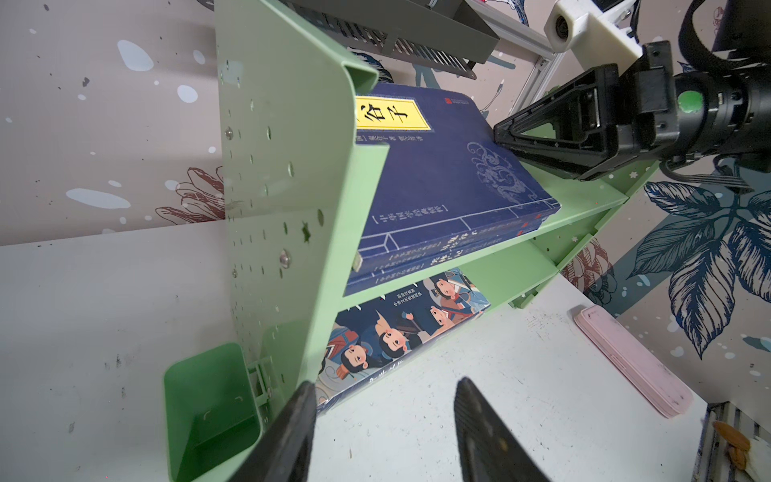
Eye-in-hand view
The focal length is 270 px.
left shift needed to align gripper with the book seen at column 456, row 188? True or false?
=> False.
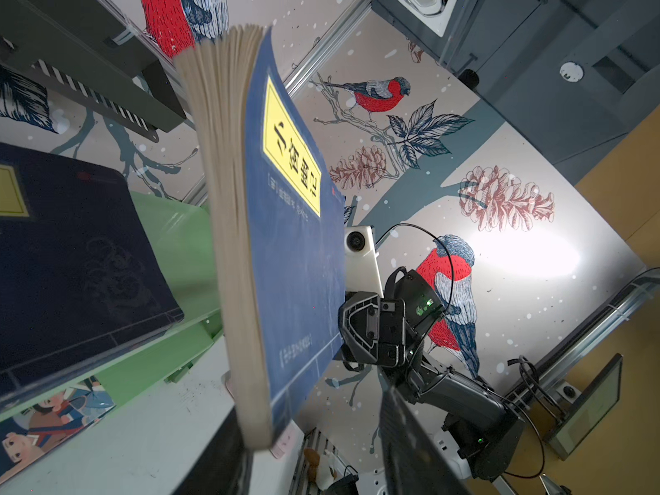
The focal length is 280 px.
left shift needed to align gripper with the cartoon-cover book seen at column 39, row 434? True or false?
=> True.
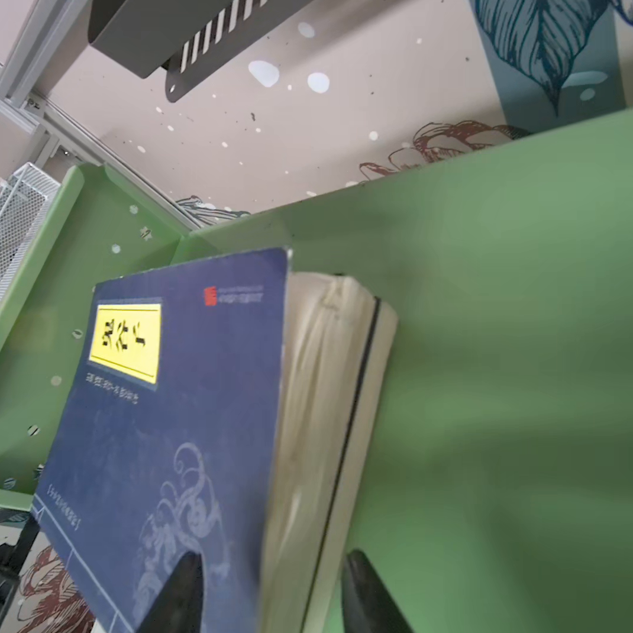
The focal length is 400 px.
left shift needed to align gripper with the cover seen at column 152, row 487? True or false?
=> True.
